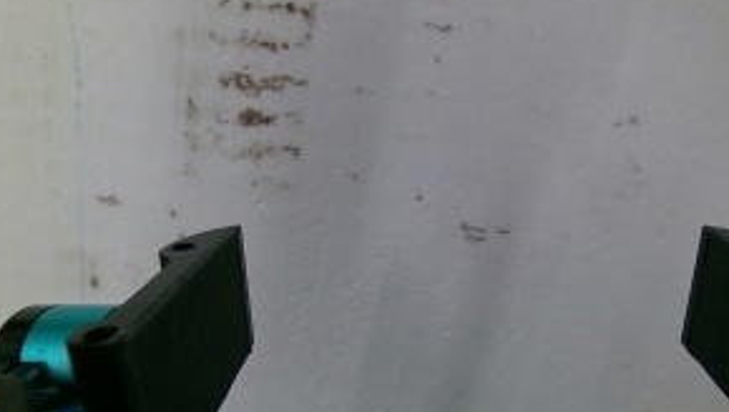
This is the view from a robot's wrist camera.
Prompt: What is the distance between the camera and the stains at [252, 81] in centimetres?
Response: Its depth is about 18.3cm.

Prompt: Taking 10cm as the threshold, is point [353, 227] beyond it from the camera?
Response: yep

Prompt: What distance separates point [383, 126] from the camera in centimetres?
Response: Close to 17.8cm.

Prompt: What's the camera's distance to point [393, 270] in centimetres?
Response: The camera is 18.6cm from point [393, 270].

Prompt: Straight-line distance, the stains at [252, 81] to point [383, 126] in centimetres?
Response: ~4.4cm

